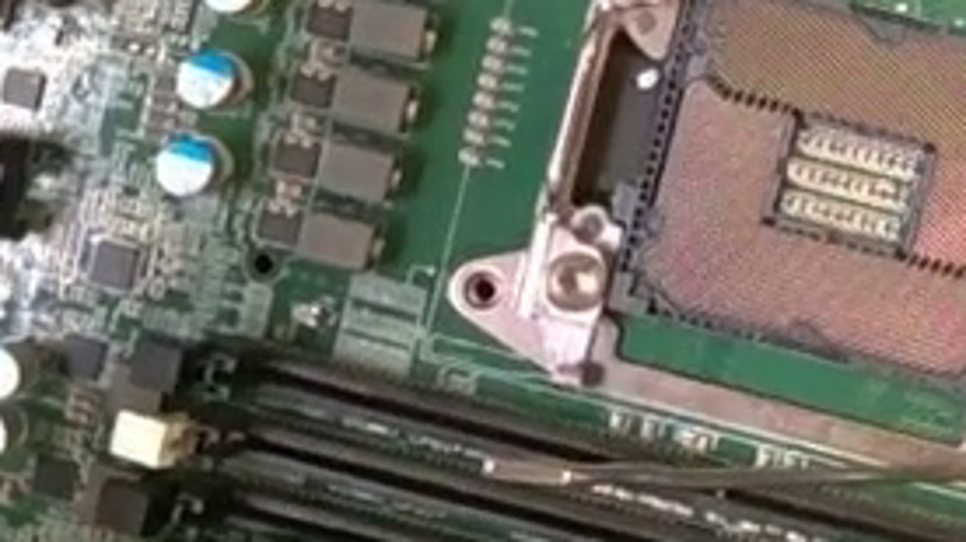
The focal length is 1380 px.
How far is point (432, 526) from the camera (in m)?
0.205
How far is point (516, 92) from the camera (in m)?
0.200
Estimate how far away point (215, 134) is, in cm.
20.3
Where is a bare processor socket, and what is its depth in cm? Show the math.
Pixel: (824, 176)
Endpoints: (808, 351), (891, 15)
Apparent span = √((891 - 808)² + (351 - 15)²) = 346 px
Real span ≈ 4.9 cm
Depth = focal length × real span / apparent span = 1380 × 4.9 / 346 = 19.5 cm
